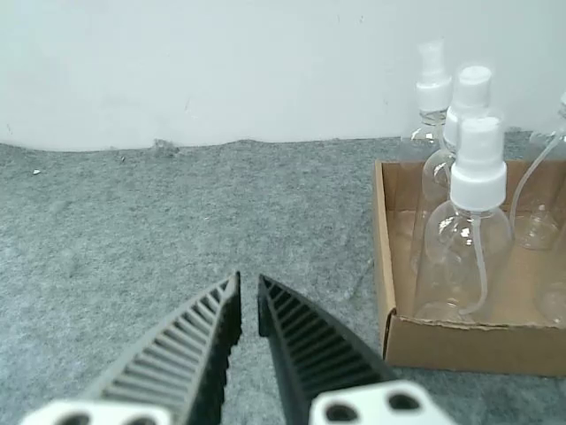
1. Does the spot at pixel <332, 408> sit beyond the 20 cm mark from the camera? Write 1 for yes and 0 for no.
0
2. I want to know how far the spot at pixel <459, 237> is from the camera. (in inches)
7.9 in.
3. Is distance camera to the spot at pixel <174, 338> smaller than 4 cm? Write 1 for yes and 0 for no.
0
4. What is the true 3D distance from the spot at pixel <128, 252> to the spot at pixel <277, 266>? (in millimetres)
135 mm.
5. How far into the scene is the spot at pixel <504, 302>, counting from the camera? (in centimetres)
27.3 cm.
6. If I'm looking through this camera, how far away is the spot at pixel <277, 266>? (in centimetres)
32.0 cm.
